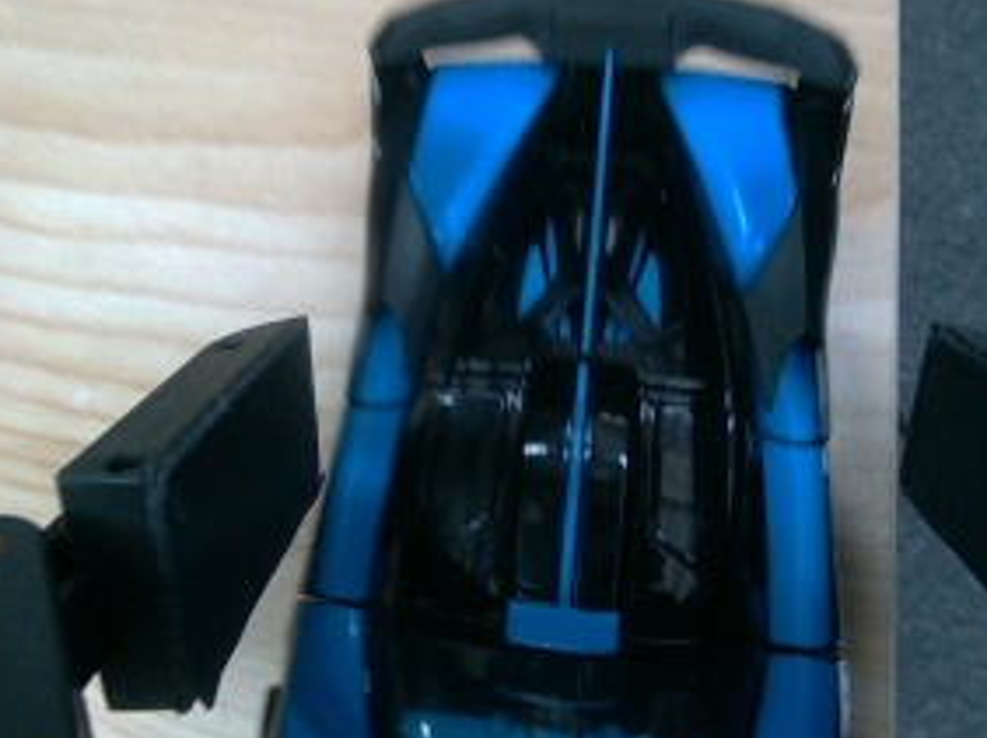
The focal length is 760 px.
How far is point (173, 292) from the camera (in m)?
0.133
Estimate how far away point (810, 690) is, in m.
0.074
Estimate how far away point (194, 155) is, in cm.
14.3
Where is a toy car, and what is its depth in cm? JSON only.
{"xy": [568, 589], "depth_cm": 7.5}
